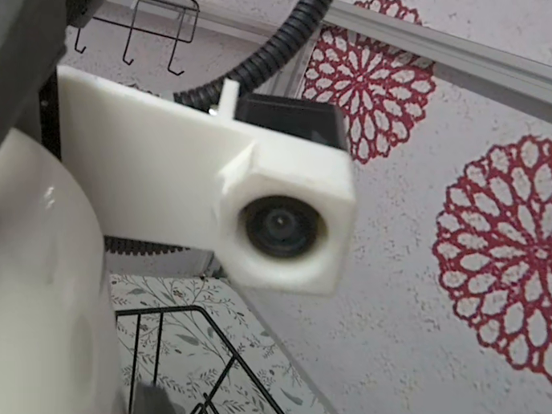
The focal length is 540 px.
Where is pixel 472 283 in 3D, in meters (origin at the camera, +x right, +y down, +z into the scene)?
(0.189, 0.067, 0.665)

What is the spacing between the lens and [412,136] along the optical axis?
717 millimetres

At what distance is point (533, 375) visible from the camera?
62.3 centimetres

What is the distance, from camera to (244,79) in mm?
172

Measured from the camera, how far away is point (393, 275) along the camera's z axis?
2.391ft

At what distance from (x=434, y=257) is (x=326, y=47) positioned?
0.31m

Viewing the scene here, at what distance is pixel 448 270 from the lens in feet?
2.25

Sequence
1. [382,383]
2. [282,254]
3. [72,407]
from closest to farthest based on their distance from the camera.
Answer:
[72,407] < [282,254] < [382,383]

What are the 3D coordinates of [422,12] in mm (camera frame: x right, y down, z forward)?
(171, -226, 711)

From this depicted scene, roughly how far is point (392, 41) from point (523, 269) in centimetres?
27.2

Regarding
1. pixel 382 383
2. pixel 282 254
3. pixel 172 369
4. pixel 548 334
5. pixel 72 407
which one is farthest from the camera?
pixel 382 383

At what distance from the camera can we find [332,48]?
81.1 cm

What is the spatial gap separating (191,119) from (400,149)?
2.001 ft

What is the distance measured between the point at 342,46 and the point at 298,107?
2.183 feet

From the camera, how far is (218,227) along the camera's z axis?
14.8cm

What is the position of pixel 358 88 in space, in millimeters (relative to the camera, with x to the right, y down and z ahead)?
(104, -153, 777)

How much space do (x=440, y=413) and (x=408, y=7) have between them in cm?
43.5

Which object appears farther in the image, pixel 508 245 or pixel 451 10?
pixel 451 10

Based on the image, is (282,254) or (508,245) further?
(508,245)

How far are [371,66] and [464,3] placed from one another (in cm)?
13.2

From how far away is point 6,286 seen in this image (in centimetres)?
6.8

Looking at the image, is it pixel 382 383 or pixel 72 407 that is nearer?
pixel 72 407

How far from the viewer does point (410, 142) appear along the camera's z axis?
71.9 cm
